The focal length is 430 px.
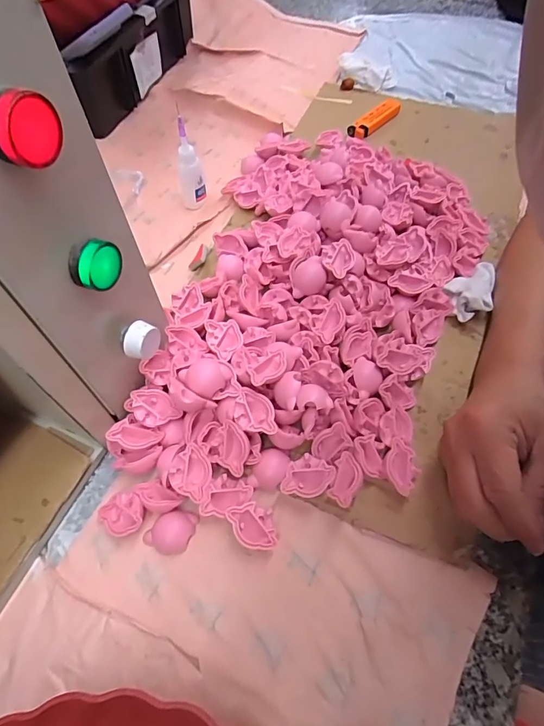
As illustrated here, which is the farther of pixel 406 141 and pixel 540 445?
pixel 406 141

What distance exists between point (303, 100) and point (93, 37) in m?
0.270

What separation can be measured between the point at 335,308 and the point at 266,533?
0.590 ft

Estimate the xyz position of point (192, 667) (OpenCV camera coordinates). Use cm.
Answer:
(-4.8, 18.2, 26.0)

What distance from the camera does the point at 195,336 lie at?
35.0cm

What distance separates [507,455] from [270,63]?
25.33 inches

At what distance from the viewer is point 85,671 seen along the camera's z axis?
261 millimetres

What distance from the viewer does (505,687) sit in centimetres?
25.2

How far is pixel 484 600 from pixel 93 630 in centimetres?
24.7

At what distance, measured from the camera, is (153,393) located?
324mm

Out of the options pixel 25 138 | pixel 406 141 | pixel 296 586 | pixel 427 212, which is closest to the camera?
pixel 25 138

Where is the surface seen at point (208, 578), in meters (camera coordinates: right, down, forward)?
(-0.042, 0.142, 0.286)

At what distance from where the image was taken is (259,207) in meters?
0.459

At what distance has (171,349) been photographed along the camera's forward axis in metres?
0.337

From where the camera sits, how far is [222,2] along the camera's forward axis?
74.6 centimetres

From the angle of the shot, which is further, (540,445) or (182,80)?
(182,80)

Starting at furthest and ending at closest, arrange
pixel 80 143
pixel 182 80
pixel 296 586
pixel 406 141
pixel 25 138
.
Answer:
pixel 182 80 → pixel 406 141 → pixel 296 586 → pixel 80 143 → pixel 25 138

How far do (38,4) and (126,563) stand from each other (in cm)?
30.1

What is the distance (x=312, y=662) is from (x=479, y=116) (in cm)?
62.8

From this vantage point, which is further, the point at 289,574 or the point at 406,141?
the point at 406,141

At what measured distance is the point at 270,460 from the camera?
31.1cm

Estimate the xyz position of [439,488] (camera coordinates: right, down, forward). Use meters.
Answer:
(0.120, 0.090, 0.310)

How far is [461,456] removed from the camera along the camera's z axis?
0.270 metres
